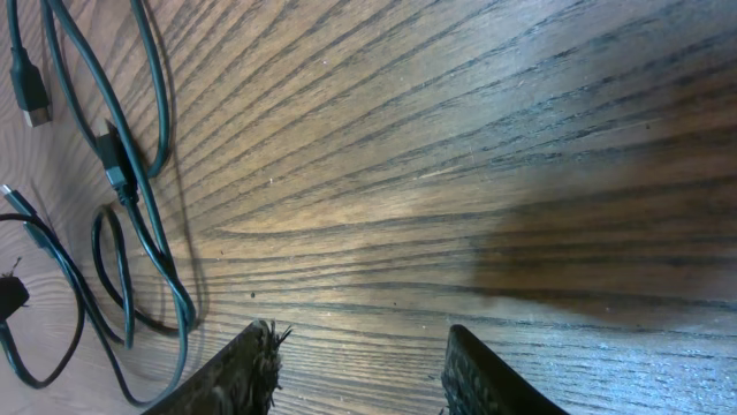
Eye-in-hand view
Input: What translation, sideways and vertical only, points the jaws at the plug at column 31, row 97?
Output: Needs 20.6cm to the left and 3.7cm up to point at the plug at column 31, row 97.
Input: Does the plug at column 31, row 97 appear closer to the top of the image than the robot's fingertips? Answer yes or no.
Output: Yes.
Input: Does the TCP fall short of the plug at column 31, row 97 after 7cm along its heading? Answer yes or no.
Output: yes
